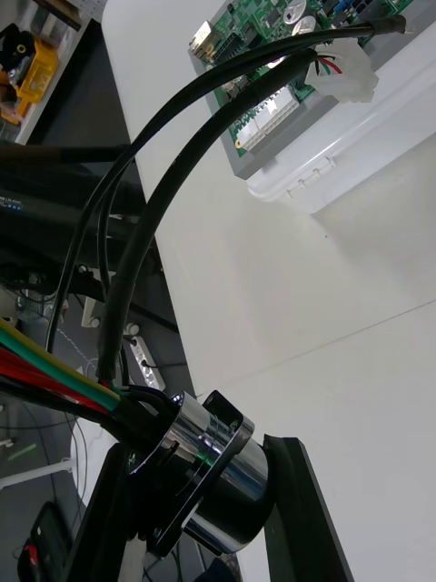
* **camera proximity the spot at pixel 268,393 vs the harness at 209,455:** The harness at 209,455
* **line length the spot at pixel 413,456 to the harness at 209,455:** 31.2 cm
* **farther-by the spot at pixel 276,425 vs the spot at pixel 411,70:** 16.5 cm
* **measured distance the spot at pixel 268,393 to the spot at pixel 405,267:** 20.6 cm
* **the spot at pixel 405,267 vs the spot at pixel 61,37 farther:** The spot at pixel 61,37
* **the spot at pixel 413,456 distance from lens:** 31.4 cm
